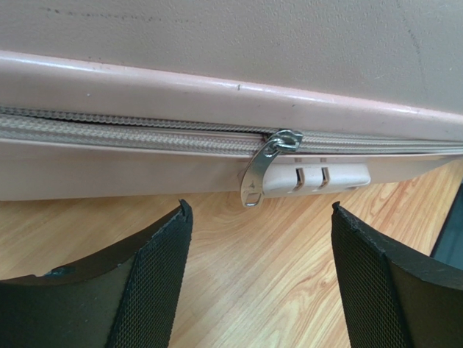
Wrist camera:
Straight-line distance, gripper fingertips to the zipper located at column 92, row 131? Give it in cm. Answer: 8
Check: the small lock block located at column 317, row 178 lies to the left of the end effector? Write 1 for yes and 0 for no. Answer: 0
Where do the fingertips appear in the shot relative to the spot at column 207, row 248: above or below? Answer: above
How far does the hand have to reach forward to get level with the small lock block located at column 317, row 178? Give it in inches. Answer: 1
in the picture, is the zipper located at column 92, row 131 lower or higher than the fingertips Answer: higher
